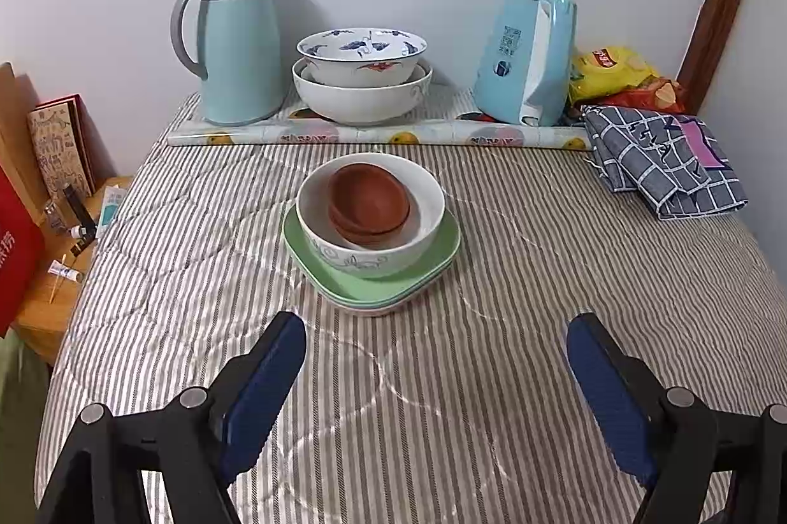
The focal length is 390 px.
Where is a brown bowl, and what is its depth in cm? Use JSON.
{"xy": [370, 203], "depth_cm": 34.3}
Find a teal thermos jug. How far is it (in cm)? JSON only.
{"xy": [239, 34], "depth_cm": 42.1}
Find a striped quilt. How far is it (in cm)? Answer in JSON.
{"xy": [434, 456], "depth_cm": 24.2}
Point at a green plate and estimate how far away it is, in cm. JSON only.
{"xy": [352, 292], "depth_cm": 30.6}
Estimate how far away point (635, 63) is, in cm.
57.8
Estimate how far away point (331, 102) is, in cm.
45.7
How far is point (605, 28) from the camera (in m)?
0.629
